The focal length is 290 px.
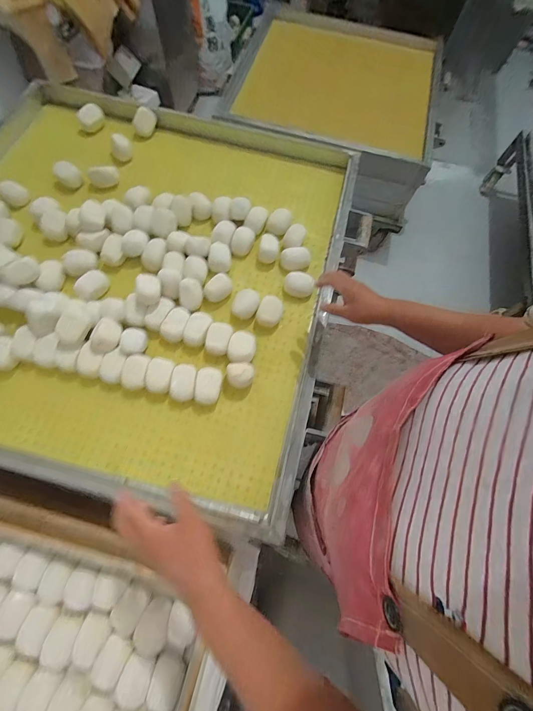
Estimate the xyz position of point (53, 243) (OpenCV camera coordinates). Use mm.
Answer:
(-534, -280, 730)

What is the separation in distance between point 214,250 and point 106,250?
0.828 ft

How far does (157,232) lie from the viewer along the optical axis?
745 mm

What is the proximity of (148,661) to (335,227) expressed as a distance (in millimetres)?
974

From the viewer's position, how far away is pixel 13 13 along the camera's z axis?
1088 millimetres

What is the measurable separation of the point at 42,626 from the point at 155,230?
832 millimetres

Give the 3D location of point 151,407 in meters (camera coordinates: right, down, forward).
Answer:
(-0.242, 0.108, 0.609)

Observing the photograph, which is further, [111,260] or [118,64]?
[118,64]

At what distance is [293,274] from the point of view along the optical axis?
699mm

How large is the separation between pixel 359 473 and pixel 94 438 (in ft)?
1.751

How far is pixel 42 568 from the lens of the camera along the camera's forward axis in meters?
0.530

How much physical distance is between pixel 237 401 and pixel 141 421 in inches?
7.89

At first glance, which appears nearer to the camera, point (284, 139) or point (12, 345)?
point (12, 345)

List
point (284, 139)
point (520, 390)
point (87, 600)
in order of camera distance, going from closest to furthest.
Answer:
point (520, 390)
point (87, 600)
point (284, 139)

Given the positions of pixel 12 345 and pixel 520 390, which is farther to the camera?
pixel 12 345

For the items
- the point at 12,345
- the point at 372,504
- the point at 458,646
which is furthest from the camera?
the point at 12,345

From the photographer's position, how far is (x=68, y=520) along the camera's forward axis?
1.900 ft

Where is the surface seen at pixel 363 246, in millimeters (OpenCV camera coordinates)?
(253, -284, 759)

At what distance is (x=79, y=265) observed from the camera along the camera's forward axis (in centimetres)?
69.6

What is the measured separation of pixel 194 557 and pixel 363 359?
54.44 inches

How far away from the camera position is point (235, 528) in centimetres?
51.3

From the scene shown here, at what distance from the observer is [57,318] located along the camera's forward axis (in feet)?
1.955

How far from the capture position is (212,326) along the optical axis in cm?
63.7
